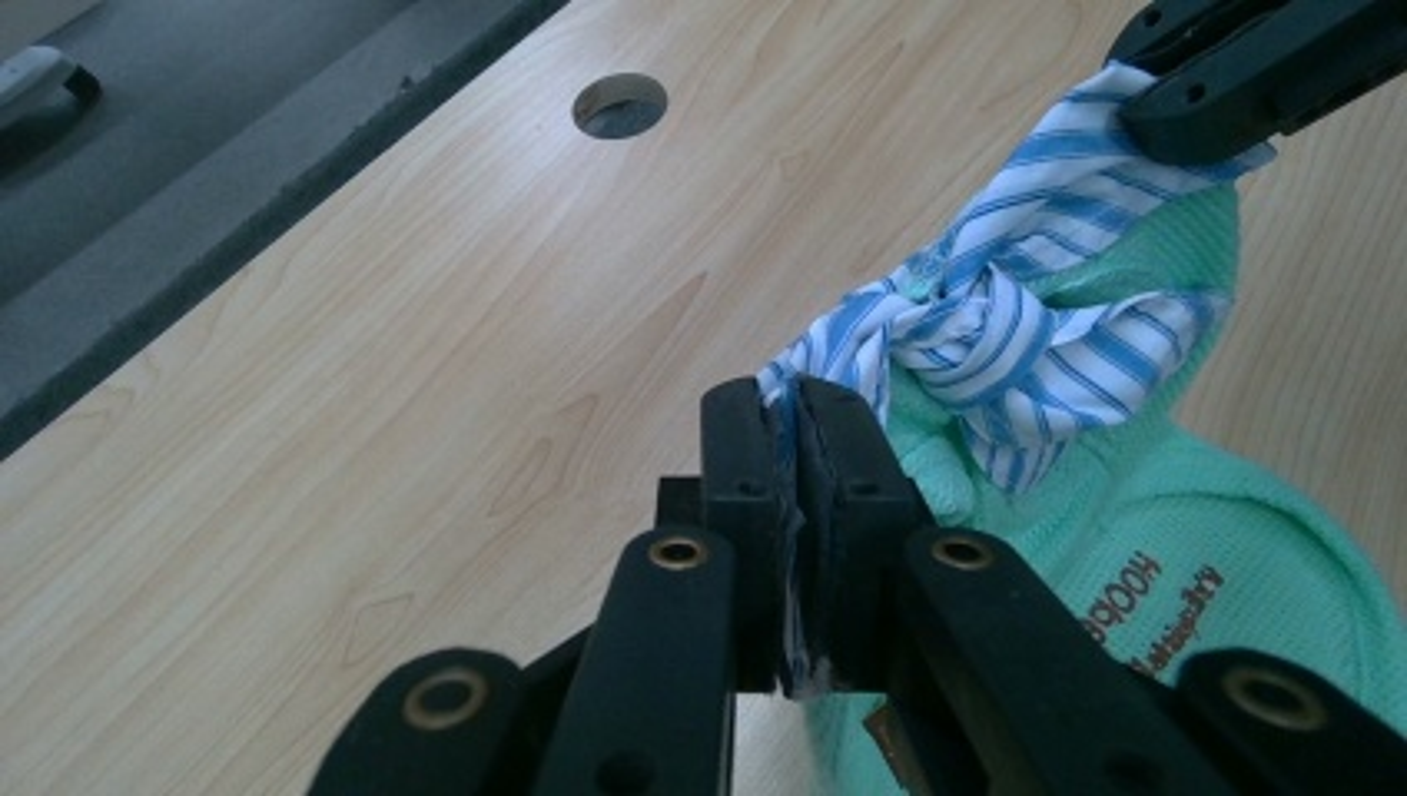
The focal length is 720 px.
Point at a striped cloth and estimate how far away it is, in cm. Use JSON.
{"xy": [1043, 373], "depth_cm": 11.8}
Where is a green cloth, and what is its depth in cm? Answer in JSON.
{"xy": [1149, 505], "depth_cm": 23.2}
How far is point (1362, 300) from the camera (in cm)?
27.4
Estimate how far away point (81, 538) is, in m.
0.279
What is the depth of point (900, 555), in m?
0.072
